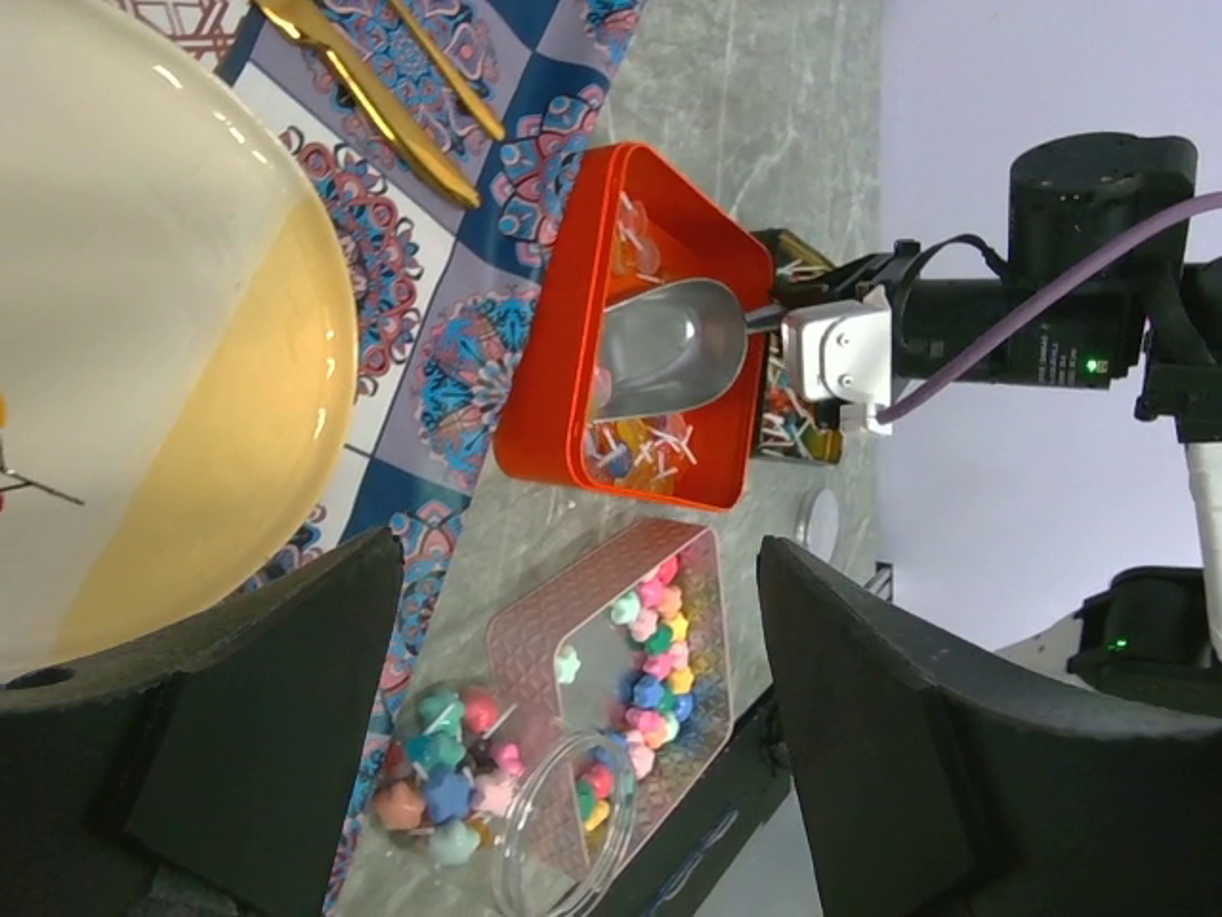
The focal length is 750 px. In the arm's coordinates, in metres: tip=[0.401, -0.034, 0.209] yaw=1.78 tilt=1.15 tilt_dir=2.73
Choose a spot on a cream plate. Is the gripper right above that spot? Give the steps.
Cream plate: pixel (180, 316)
Where the gripper would land: (172, 493)
Gap right in the image ≈ 0.002 m
Gap up in the image ≈ 0.063 m
Image right, in the arm's axes = (cos(yaw), sin(yaw)) = (cos(1.78), sin(1.78)) = (-0.208, 0.978)
Image up, in the arm's axes = (-sin(yaw), cos(yaw)) = (-0.978, -0.208)
Move = gap right × image right + gap up × image up = 0.002 × (-0.208, 0.978) + 0.063 × (-0.978, -0.208) = (-0.062, -0.011) m
Target = tip + move = (0.401, -0.034) + (-0.062, -0.011) = (0.339, -0.045) m
Distance to move = √((-0.062)² + (-0.011)²) = 0.063 m
Lined up (within 0.02 m)? 0.063 ≥ 0.02, so no
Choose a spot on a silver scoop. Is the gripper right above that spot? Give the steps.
Silver scoop: pixel (673, 348)
Where the gripper would land: (172, 493)
Gap right in the image ≈ 0.263 m
Gap up in the image ≈ 0.073 m
Image right, in the arm's axes = (cos(yaw), sin(yaw)) = (cos(1.78), sin(1.78)) = (-0.208, 0.978)
Image up, in the arm's axes = (-sin(yaw), cos(yaw)) = (-0.978, -0.208)
Move = gap right × image right + gap up × image up = 0.263 × (-0.208, 0.978) + 0.073 × (-0.978, -0.208) = (-0.126, 0.242) m
Target = tip + move = (0.401, -0.034) + (-0.126, 0.242) = (0.275, 0.208) m
Distance to move = √((-0.126)² + 0.242²) = 0.273 m
Lined up (within 0.02 m)? 0.273 ≥ 0.02, so no
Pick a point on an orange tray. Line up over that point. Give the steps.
Orange tray: pixel (701, 243)
Where the gripper would land: (172, 493)
Gap right in the image ≈ 0.331 m
Gap up in the image ≈ 0.152 m
Image right, in the arm's axes = (cos(yaw), sin(yaw)) = (cos(1.78), sin(1.78)) = (-0.208, 0.978)
Image up, in the arm's axes = (-sin(yaw), cos(yaw)) = (-0.978, -0.208)
Move = gap right × image right + gap up × image up = 0.331 × (-0.208, 0.978) + 0.152 × (-0.978, -0.208) = (-0.218, 0.292) m
Target = tip + move = (0.401, -0.034) + (-0.218, 0.292) = (0.183, 0.258) m
Distance to move = √((-0.218)² + 0.292²) = 0.364 m
Lined up to begin with (within 0.02 m)? 0.364 ≥ 0.02, so no
